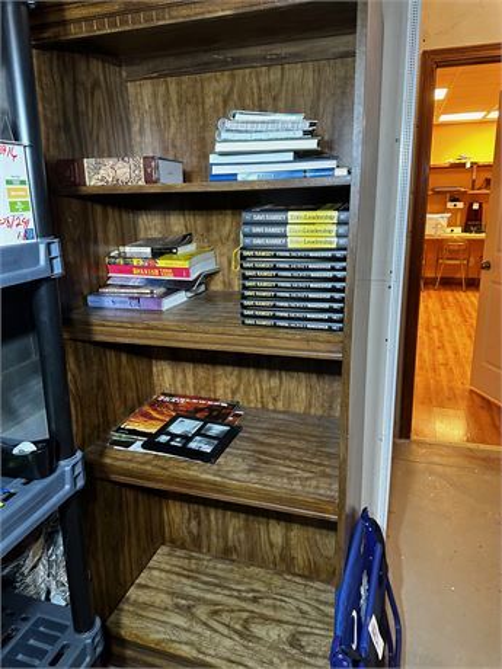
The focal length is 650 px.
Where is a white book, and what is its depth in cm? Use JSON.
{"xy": [275, 166], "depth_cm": 153.4}
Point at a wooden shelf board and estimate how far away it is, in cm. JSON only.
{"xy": [204, 188], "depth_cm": 154.9}
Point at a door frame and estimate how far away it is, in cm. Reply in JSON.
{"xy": [421, 205], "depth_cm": 326.7}
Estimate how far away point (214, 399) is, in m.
2.102
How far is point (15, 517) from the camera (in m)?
1.319
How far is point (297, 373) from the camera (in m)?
1.981
